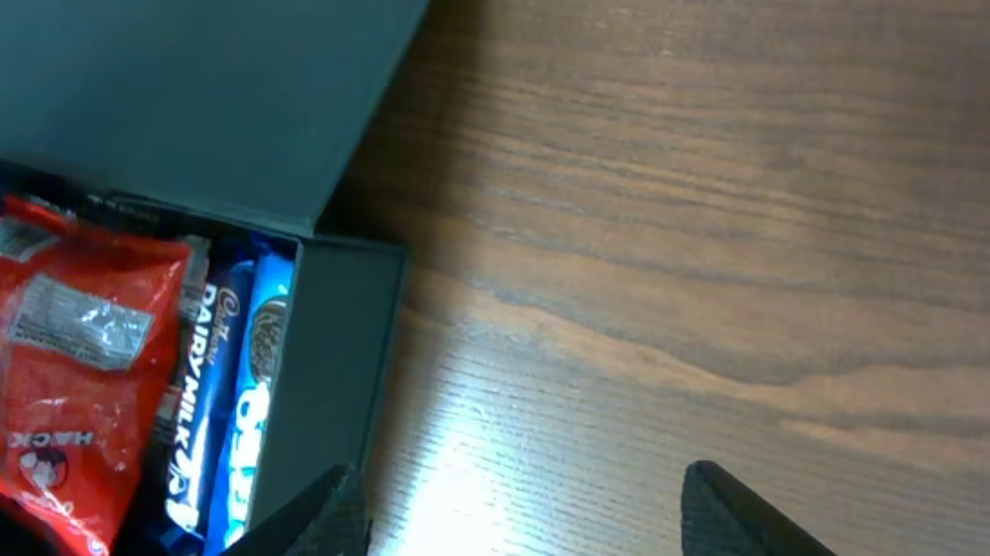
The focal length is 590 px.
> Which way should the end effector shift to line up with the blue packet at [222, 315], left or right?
Going by the photo, left.
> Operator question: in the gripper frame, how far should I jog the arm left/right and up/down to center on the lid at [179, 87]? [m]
Aligning the claw with the lid at [179, 87] in the gripper frame takes 0.125 m to the left and 0.051 m up.
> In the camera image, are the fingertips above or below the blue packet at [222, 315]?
In the camera image, the fingertips are below the blue packet at [222, 315].
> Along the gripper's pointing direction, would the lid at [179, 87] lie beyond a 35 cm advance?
no
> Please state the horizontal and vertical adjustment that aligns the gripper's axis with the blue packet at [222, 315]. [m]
Shift 0.123 m to the left and 0.038 m down.
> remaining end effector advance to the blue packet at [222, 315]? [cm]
Roughly 14.5 cm ahead of the tips.
